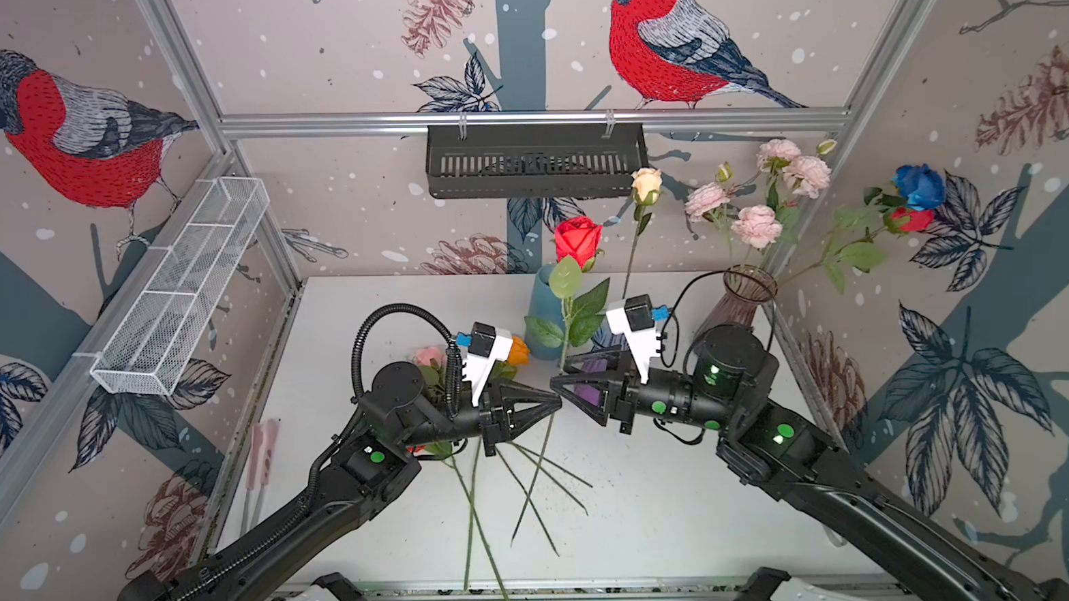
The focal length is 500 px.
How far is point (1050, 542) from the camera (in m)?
0.608
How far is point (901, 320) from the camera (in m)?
0.834
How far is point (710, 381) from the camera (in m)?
0.505
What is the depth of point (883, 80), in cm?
88.8
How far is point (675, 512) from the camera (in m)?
0.872
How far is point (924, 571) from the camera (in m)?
0.425
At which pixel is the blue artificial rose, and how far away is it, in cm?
(920, 187), 72.9 cm
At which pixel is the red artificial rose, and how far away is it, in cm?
(851, 244), 81.4 cm
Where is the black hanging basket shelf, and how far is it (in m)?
(514, 158), 1.103 m
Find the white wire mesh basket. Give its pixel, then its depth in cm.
(147, 360), 70.4 cm
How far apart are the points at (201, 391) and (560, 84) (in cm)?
89.5
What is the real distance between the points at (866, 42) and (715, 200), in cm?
37.8
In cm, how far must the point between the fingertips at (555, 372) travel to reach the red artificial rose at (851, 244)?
57.7
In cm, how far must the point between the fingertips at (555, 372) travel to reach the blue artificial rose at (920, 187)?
61.9
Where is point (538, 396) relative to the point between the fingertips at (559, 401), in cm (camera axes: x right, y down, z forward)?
-2.7, -0.7, -1.4
